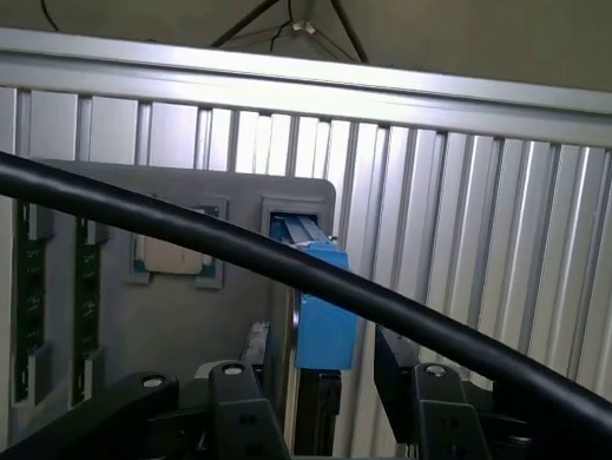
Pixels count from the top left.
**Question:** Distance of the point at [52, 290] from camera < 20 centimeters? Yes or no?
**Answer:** No.

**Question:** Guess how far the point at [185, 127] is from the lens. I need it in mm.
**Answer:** About 302 millimeters.

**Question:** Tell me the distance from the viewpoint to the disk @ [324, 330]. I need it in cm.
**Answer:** Looks like 15.9 centimeters.

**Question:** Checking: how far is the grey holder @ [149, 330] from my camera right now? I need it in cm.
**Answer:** Maybe 31.1 centimeters.

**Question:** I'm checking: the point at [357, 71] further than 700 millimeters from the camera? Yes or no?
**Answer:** No.

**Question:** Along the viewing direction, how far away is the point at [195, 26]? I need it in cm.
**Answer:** The camera is 110.5 centimeters from the point at [195, 26].

